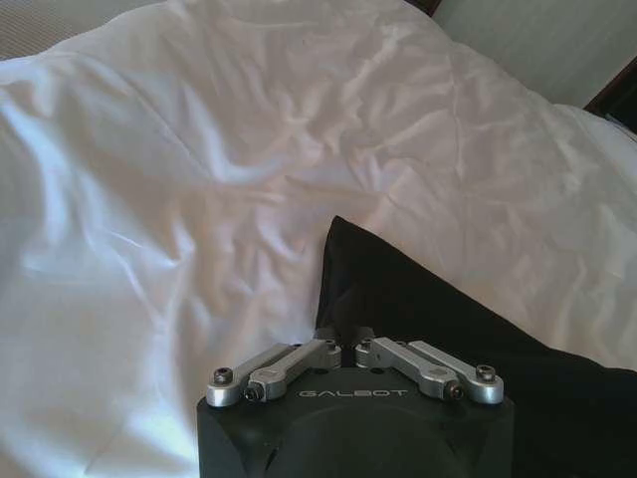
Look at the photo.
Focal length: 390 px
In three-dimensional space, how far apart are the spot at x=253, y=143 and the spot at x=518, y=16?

349.2 cm

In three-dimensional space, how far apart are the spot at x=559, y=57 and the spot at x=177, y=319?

385.1 cm

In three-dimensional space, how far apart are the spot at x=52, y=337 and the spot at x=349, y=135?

38.3 cm

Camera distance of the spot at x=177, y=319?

25.2 cm

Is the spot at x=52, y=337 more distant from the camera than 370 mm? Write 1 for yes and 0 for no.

0

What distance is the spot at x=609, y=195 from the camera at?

88.5 cm

